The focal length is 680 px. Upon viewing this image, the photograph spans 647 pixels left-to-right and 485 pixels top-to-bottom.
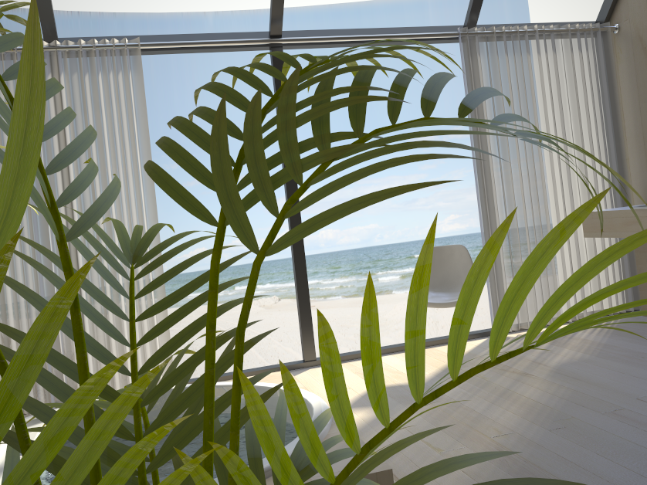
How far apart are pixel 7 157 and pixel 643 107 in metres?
4.96

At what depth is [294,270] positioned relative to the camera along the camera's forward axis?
14.4 feet

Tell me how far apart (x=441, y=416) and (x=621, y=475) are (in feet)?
3.09

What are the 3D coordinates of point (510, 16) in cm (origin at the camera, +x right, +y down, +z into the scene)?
(409, -493, 1455)

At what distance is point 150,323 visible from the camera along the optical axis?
4046mm

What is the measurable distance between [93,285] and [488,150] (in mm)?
4090

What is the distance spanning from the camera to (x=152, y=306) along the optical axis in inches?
30.7

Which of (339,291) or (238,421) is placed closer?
(238,421)

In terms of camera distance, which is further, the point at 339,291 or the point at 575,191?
the point at 339,291

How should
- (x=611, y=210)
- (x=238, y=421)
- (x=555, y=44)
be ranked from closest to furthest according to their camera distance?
(x=238, y=421), (x=611, y=210), (x=555, y=44)

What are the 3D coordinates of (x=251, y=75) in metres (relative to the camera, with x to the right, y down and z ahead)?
(-0.08, -0.19, 0.76)

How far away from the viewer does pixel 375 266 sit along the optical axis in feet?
48.9

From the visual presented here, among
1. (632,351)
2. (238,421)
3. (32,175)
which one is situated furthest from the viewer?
(632,351)

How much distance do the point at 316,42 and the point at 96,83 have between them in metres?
1.35

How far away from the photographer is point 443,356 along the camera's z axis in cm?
425

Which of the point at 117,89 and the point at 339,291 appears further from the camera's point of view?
the point at 339,291

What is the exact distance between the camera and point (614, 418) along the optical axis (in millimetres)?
2786

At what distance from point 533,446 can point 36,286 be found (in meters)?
2.77

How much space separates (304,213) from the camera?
1475 cm

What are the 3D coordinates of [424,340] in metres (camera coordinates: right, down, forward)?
(0.08, 0.07, 0.51)

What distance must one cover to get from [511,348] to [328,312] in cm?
1070

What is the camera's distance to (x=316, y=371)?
4256 millimetres

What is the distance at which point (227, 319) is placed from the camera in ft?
47.6
